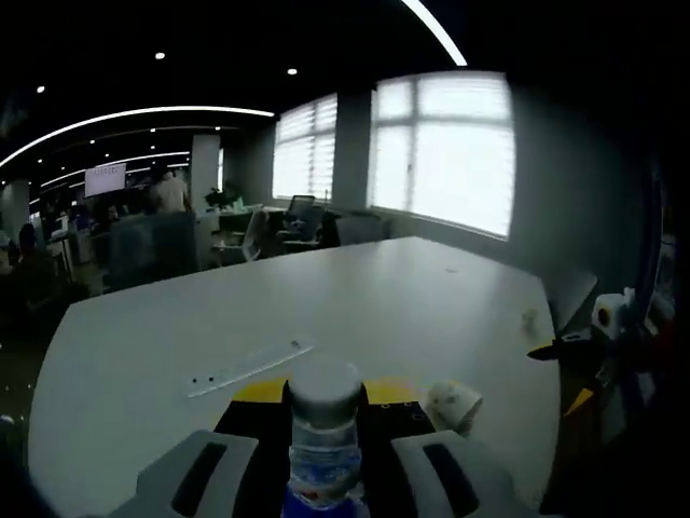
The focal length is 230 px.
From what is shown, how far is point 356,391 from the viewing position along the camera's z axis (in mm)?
87

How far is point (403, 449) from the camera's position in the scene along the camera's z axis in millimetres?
51

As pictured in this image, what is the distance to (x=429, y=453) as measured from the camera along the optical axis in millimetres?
48

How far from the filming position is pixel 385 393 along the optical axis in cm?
8.7

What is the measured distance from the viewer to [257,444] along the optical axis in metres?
0.055

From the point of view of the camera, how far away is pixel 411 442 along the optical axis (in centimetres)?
5.3

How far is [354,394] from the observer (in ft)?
0.283

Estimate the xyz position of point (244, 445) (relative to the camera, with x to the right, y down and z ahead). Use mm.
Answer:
(-29, 55, 52)

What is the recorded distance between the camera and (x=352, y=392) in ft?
0.283

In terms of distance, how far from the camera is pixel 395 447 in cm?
5.3

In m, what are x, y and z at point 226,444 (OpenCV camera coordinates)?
(-0.035, 0.054, 0.050)
